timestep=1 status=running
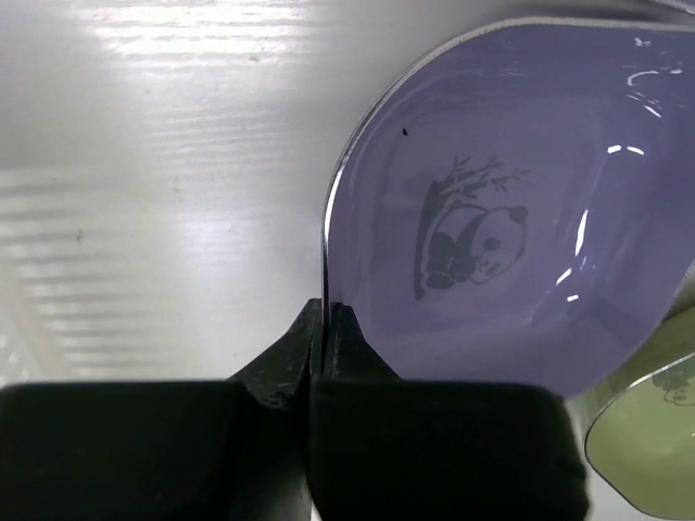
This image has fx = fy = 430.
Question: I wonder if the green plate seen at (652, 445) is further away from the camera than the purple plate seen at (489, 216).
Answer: Yes.

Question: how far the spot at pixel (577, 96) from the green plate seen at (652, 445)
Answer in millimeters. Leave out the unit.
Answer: 222

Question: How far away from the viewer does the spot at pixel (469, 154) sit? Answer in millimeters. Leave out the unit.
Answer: 157

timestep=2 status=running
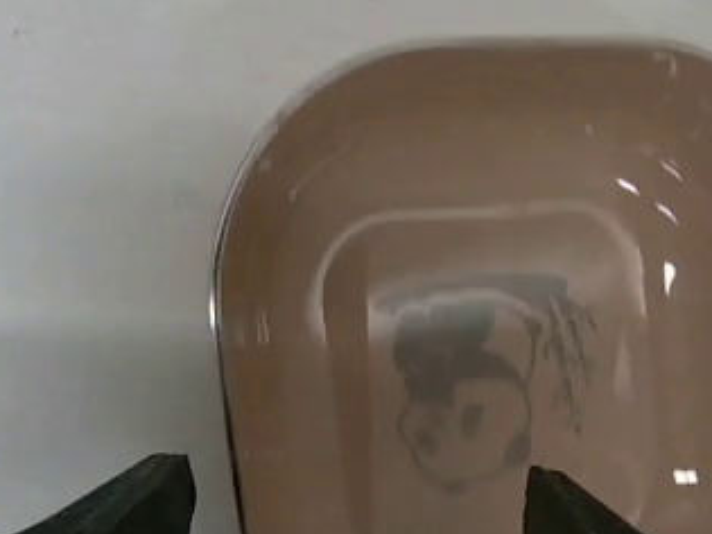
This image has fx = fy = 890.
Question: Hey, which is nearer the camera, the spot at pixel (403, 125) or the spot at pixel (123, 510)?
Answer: spot at pixel (123, 510)

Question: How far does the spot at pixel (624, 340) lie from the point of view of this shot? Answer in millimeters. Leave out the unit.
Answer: 219

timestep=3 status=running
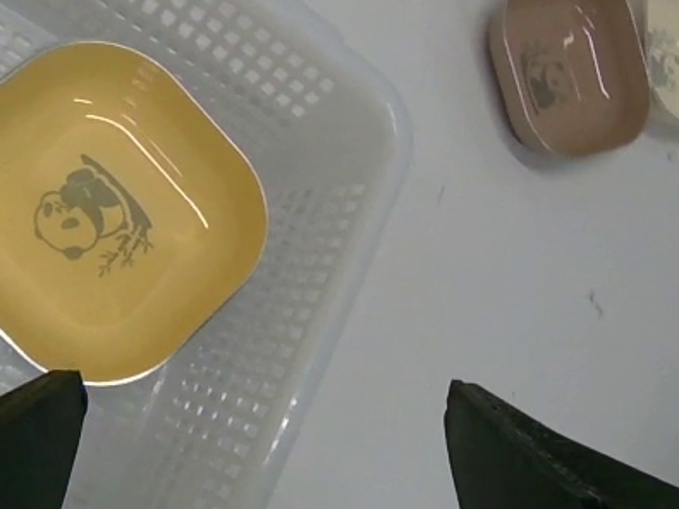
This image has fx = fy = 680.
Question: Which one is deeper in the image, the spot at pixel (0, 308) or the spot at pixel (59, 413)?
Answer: spot at pixel (0, 308)

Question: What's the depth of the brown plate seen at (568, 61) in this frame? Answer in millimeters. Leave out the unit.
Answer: 578

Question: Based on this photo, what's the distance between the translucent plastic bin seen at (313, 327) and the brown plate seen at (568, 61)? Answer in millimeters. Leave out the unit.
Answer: 375

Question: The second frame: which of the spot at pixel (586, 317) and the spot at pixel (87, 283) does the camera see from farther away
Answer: spot at pixel (586, 317)

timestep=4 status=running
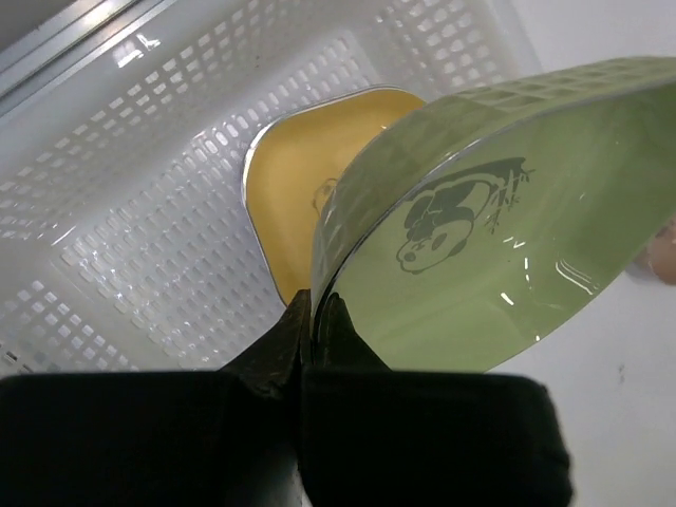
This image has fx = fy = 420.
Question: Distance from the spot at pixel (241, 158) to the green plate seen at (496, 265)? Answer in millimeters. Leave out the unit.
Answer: 190

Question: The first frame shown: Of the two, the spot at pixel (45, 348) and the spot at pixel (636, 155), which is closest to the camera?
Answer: spot at pixel (636, 155)

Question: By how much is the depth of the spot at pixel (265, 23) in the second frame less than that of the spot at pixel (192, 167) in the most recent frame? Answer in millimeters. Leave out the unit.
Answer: 93

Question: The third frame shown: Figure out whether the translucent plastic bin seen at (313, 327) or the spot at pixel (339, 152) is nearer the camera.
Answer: translucent plastic bin seen at (313, 327)

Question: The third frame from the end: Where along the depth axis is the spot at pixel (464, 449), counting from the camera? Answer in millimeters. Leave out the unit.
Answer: 207

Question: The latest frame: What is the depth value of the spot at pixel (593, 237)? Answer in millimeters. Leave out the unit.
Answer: 195

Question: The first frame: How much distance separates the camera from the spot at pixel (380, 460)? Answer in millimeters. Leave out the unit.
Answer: 30

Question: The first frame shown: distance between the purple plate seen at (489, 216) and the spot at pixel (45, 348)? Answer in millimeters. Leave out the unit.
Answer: 215

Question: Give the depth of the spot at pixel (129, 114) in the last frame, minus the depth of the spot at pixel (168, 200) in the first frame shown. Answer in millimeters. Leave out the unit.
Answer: 44

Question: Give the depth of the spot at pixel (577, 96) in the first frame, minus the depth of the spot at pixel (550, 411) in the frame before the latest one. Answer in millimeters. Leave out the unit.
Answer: -383

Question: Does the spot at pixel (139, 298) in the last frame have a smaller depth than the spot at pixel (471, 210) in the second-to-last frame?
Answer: Yes.

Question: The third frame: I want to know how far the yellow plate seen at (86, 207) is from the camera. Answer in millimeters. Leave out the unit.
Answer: 325

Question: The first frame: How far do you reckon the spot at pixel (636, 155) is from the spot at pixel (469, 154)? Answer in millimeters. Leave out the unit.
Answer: 65

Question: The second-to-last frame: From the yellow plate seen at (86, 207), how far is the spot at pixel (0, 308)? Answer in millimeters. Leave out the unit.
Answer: 65

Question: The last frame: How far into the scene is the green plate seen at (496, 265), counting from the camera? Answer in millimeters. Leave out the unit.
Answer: 208

